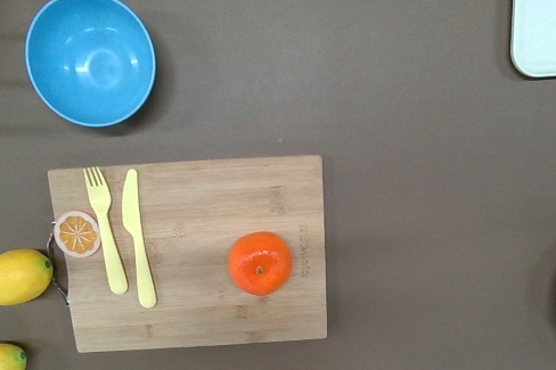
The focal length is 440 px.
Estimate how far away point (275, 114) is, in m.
0.530
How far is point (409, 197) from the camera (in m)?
0.558
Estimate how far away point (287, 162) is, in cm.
53.1
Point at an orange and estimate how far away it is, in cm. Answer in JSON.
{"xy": [261, 257], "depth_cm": 49.8}
